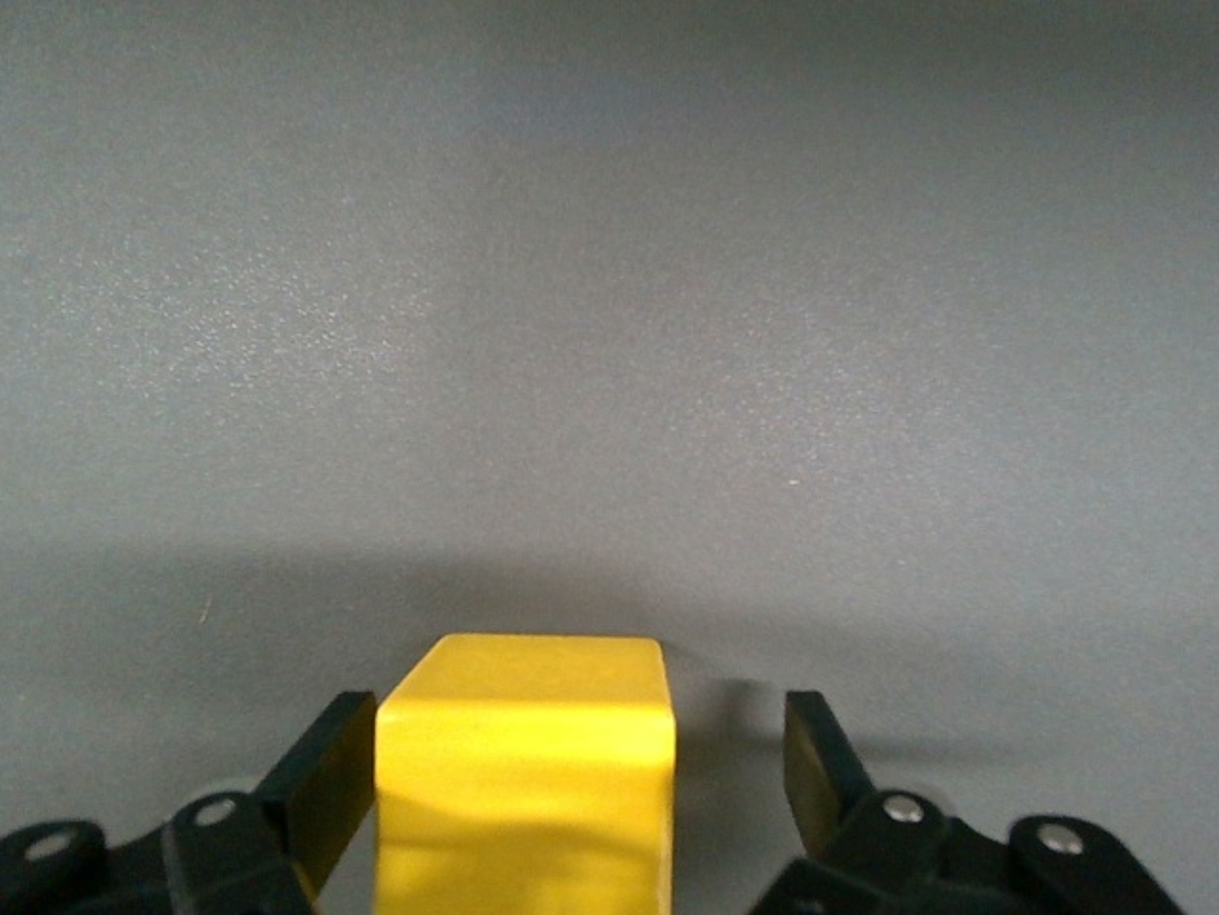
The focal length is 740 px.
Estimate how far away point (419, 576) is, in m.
0.171
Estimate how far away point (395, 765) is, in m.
0.117
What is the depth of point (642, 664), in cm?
14.8
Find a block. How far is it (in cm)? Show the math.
Position in the image: (526, 748)
Opposite edges: (378, 774), (673, 774)
Apparent size = 673 − 378 = 295 px
Physical size ≈ 4.7 cm
Depth = focal length × physical size ÷ apparent size = 740 × 4.7 ÷ 295 = 11.8 cm
